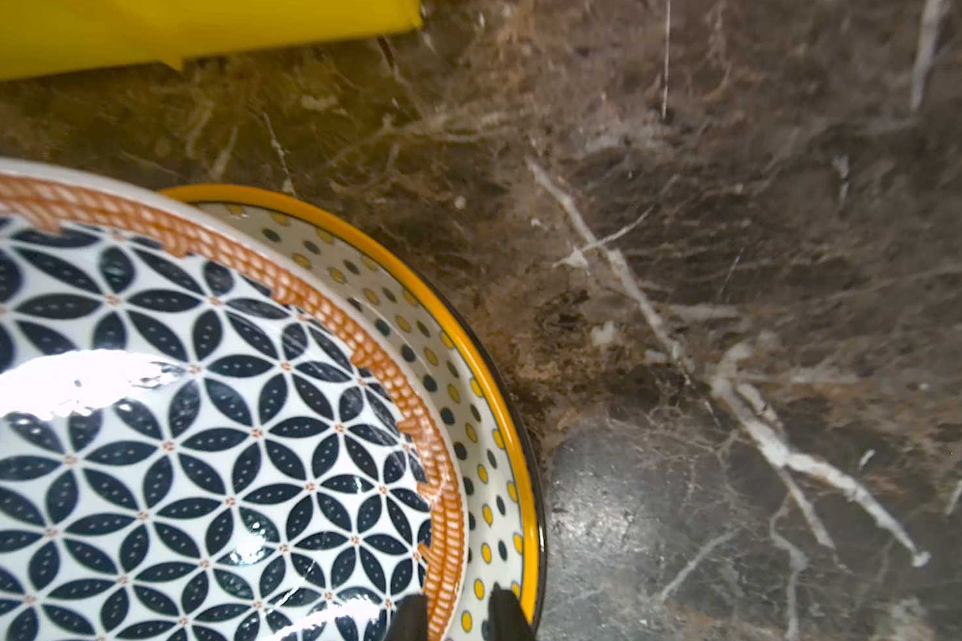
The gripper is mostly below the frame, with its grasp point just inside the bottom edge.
* **the bright yellow rectangular plastic bin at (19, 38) left/right of gripper:** left
* **Wrist camera up/down from the tool axis toward the bright yellow rectangular plastic bin:** up
* **remaining stroke from the fingertips to the bright yellow rectangular plastic bin (centimetres):** 13.8
